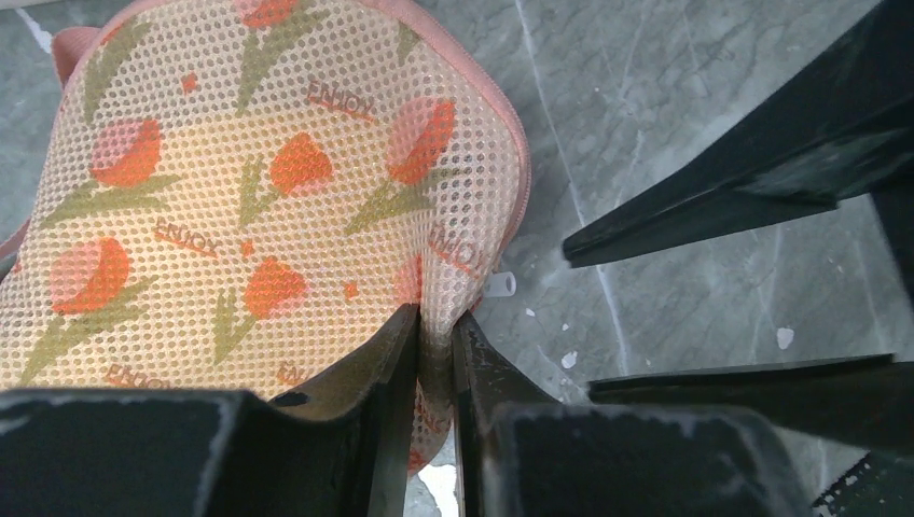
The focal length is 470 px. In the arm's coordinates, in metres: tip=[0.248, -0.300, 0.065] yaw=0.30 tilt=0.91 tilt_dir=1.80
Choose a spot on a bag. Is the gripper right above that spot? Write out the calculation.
Bag: at (284, 187)
Going straight down, the gripper lands at: (436, 315)
Error right in the image ≈ -0.050 m
Error up in the image ≈ 0.041 m
Image right, in the arm's axes = (cos(yaw), sin(yaw)) = (cos(0.30), sin(0.30)) = (0.955, 0.296)
Image up, in the arm's axes = (-sin(yaw), cos(yaw)) = (-0.296, 0.955)
Move = error right × image right + error up × image up = -0.050 × (0.955, 0.296) + 0.041 × (-0.296, 0.955) = (-0.060, 0.024) m
New position = tip + move = (0.248, -0.300) + (-0.060, 0.024) = (0.188, -0.276) m
Length of the move = √((-0.060)² + 0.024²) = 0.065 m
Lined up (within 0.02 m)? 0.065 ≥ 0.02, so no
